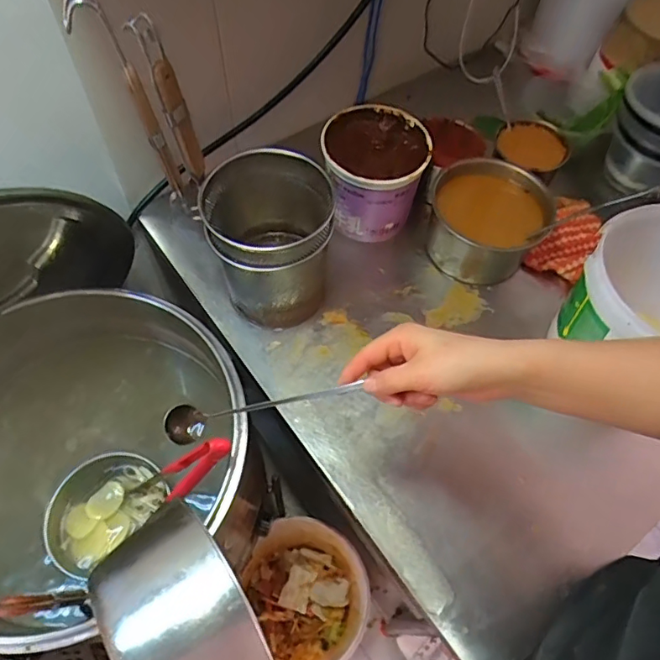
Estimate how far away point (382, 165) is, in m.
0.726
